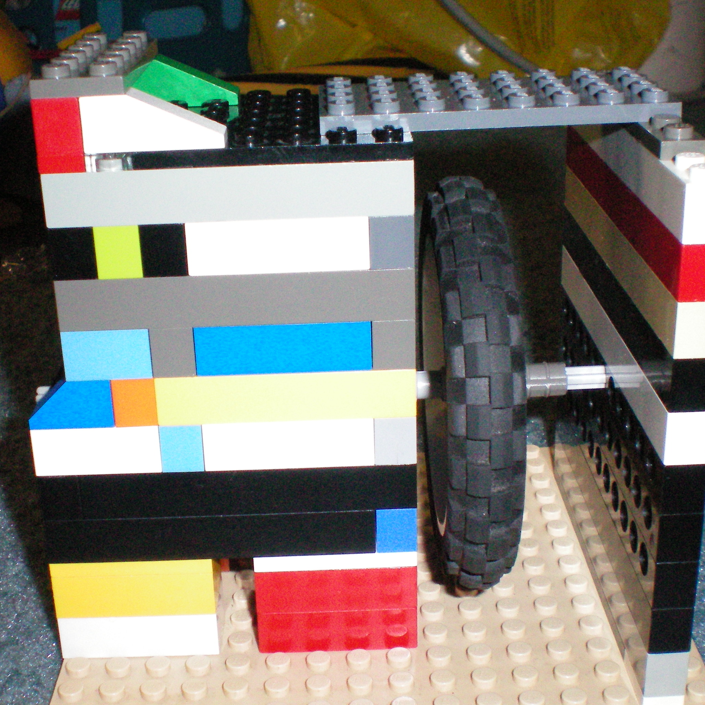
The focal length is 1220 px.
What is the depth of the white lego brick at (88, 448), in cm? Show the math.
Opposite edges: (33, 453), (160, 448)
Real span: about 2.4 cm
Span in the image = sqrt((160 - 33)^2 + (453 - 448)^2) = 127 px
Distance from the camera = focal length * real span / span in the image = 1220 * 2.4 / 127 = 23.1 cm
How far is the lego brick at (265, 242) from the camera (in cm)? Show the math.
Opposite edges: (185, 249), (369, 243)
Real span: about 3.3 cm
Span in the image = sqrt((369 - 185)^2 + (249 - 243)^2) = 184 px
Distance from the camera = focal length * real span / span in the image = 1220 * 3.3 / 184 = 21.9 cm
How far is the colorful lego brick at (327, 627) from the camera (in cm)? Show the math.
Opposite edges: (257, 632), (417, 627)
Real span: about 3.3 cm
Span in the image = sqrt((417 - 257)^2 + (632 - 627)^2) = 160 px
Distance from the camera = focal length * real span / span in the image = 1220 * 3.3 / 160 = 25.2 cm
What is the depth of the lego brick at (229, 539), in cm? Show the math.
Opposite edges: (45, 542), (375, 531)
Real span: about 6.5 cm
Span in the image = sqrt((375 - 45)^2 + (542 - 531)^2) = 330 px
Distance from the camera = focal length * real span / span in the image = 1220 * 6.5 / 330 = 24.0 cm
